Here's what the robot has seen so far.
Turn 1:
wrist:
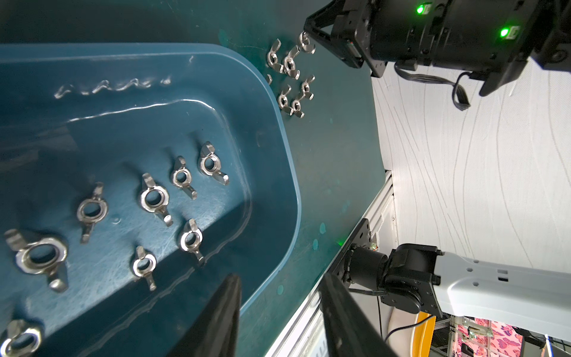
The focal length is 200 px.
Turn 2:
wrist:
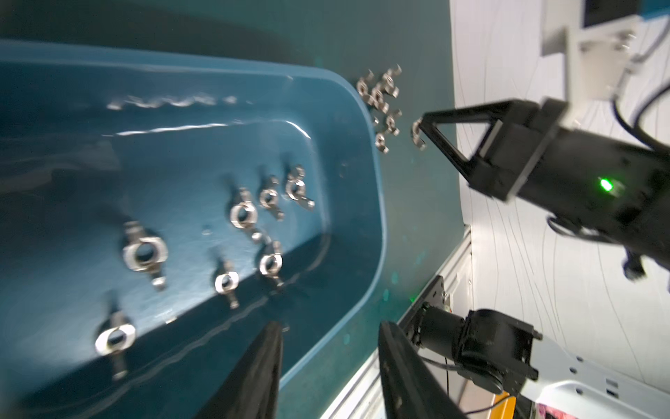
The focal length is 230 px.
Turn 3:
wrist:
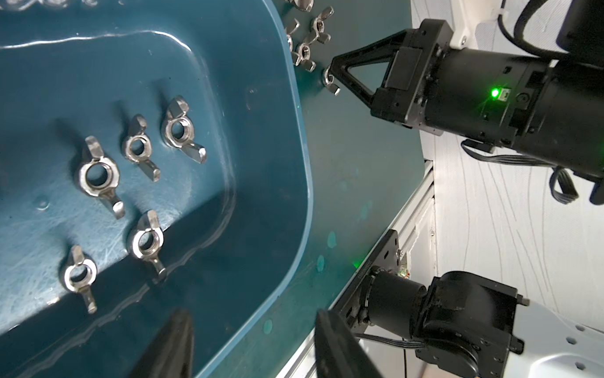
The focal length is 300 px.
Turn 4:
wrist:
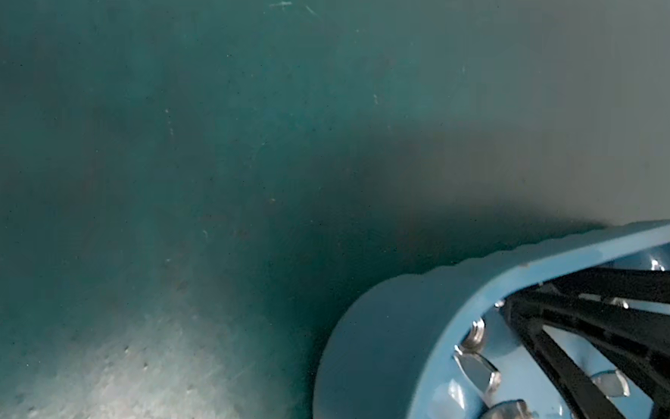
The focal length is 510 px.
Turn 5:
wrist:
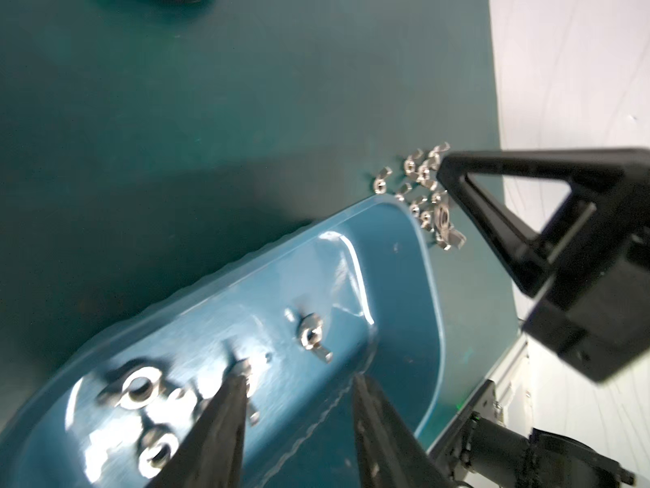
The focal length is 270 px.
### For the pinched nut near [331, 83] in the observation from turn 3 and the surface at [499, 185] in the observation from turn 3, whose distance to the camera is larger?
The surface at [499, 185] in the observation from turn 3

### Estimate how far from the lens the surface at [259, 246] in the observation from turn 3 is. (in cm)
19.1cm

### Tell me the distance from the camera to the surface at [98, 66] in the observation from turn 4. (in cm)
14.3cm

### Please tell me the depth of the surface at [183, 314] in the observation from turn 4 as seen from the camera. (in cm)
15.5cm

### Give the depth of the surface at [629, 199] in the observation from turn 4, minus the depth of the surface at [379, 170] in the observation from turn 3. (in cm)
-14.6cm

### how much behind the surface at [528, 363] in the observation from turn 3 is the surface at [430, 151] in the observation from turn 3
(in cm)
27.8cm

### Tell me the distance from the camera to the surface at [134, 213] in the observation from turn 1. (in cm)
14.6cm

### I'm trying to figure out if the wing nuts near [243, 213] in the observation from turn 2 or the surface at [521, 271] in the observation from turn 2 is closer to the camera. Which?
The wing nuts near [243, 213] in the observation from turn 2

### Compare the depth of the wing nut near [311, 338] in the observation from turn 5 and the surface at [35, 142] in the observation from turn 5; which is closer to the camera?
The surface at [35, 142] in the observation from turn 5

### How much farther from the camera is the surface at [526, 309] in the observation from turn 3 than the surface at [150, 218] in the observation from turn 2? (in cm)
20.7cm

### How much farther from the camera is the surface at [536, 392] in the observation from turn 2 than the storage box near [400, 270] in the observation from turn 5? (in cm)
4.2cm

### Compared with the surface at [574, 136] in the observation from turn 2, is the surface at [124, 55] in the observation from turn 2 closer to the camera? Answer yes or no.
Yes

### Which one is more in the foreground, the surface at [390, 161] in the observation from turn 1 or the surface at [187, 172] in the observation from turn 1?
The surface at [187, 172] in the observation from turn 1

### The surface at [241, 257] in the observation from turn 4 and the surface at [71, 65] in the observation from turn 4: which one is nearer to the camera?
The surface at [71, 65] in the observation from turn 4

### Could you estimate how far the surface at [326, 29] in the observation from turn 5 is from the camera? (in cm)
23.2cm

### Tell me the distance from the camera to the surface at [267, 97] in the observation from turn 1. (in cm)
15.5cm

